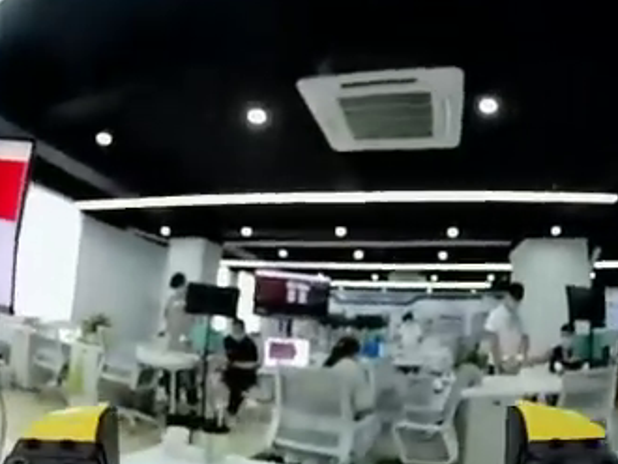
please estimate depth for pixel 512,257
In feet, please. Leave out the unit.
15.6
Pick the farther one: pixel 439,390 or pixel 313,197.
pixel 313,197
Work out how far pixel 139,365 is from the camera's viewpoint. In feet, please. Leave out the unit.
11.4
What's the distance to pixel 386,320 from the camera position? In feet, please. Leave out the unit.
16.3
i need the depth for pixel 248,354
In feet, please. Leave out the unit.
14.5
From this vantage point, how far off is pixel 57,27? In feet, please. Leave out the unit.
6.4
